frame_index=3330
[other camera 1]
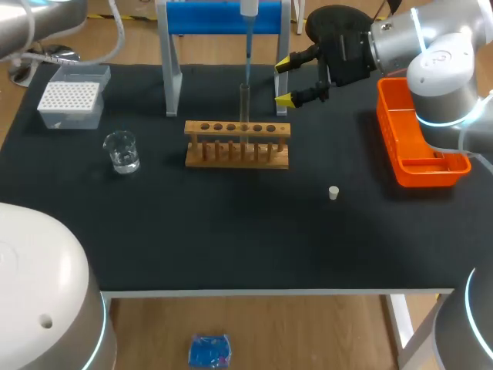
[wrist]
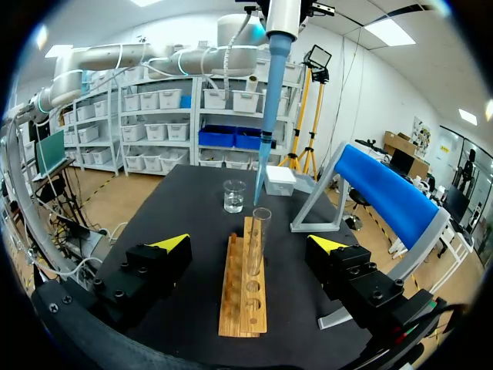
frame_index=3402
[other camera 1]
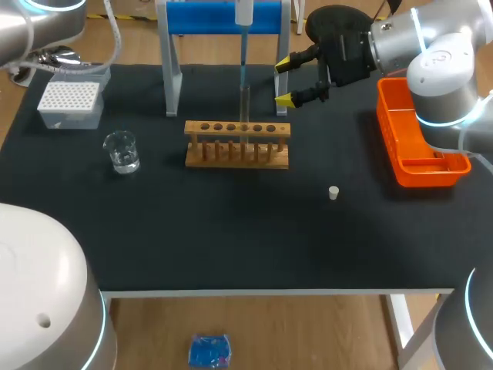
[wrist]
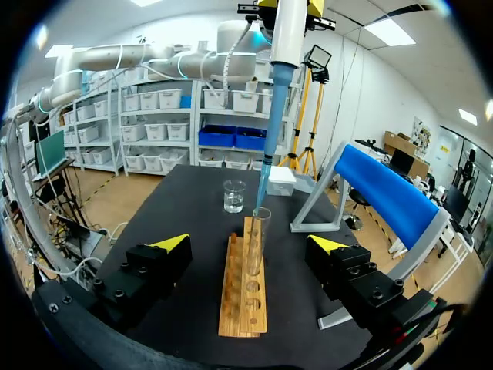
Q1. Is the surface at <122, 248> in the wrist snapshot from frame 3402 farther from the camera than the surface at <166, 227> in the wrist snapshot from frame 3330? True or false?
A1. false

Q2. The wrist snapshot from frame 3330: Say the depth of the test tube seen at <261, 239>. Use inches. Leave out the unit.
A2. 7.4

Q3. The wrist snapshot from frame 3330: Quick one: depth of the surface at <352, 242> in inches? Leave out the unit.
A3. 15.5

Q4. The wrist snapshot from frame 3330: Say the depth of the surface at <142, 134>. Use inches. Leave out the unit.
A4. 75.3

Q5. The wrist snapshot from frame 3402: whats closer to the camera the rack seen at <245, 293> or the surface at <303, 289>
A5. rack seen at <245, 293>

